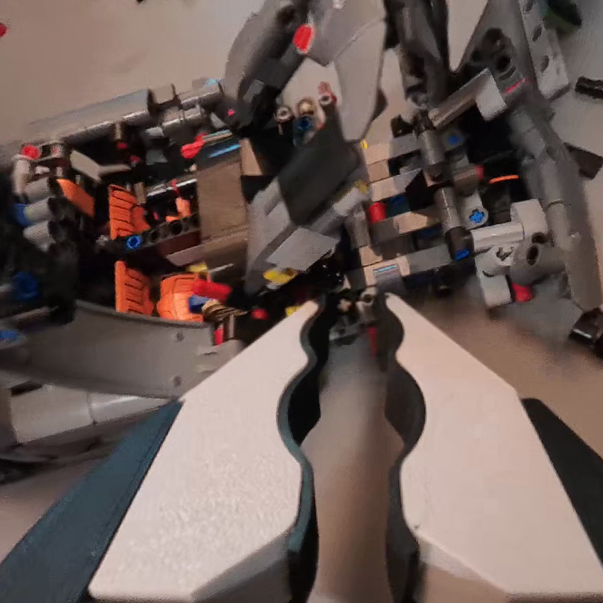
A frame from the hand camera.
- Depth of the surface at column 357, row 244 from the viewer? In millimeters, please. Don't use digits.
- one hundred sixty-four millimetres
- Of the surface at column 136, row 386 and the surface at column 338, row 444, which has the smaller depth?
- the surface at column 136, row 386
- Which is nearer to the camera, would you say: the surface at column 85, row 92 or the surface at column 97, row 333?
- the surface at column 97, row 333
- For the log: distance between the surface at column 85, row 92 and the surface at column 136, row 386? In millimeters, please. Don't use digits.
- two hundred nineteen millimetres
